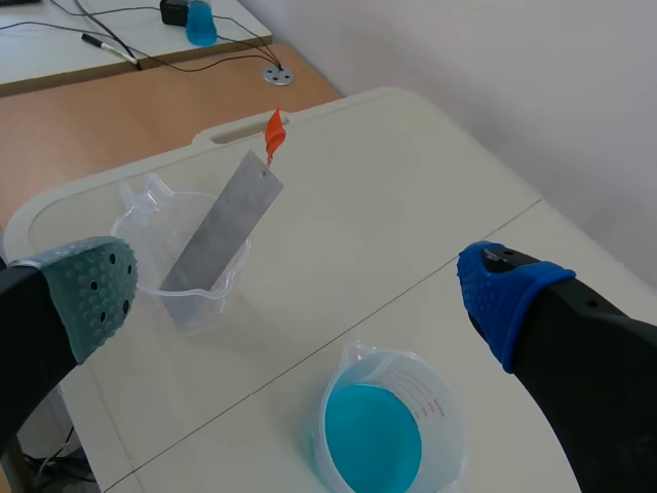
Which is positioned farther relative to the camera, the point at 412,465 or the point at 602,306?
the point at 412,465

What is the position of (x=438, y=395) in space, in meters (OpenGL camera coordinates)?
(0.068, -0.100, -0.263)

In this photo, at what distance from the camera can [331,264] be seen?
0.397 m

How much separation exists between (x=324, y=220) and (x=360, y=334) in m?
0.130

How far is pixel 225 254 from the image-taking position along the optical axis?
0.297 metres

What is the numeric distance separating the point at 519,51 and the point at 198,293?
592 mm

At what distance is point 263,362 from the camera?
0.328 metres

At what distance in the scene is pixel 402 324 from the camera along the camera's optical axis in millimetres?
374

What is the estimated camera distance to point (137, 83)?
32.21 inches

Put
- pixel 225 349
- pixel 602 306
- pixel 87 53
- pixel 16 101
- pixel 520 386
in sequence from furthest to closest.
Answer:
1. pixel 87 53
2. pixel 16 101
3. pixel 520 386
4. pixel 225 349
5. pixel 602 306

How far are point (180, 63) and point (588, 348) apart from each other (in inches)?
39.08

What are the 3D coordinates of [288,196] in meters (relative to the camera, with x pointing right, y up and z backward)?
(-0.050, 0.051, -0.435)

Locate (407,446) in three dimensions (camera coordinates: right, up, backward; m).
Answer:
(0.052, -0.146, -0.288)

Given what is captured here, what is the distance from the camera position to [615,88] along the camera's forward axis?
0.523 metres

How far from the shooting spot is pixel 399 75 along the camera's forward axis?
2.596 feet

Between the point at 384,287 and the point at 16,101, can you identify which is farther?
the point at 16,101

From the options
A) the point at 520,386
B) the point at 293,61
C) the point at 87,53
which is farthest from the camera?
the point at 293,61

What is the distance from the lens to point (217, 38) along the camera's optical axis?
94.2 cm

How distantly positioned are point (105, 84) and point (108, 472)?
0.777 meters

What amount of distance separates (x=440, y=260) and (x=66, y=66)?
83.3 cm

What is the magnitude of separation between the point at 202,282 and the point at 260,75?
0.734 metres

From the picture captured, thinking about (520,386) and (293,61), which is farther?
(293,61)

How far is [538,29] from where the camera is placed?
56.4 cm
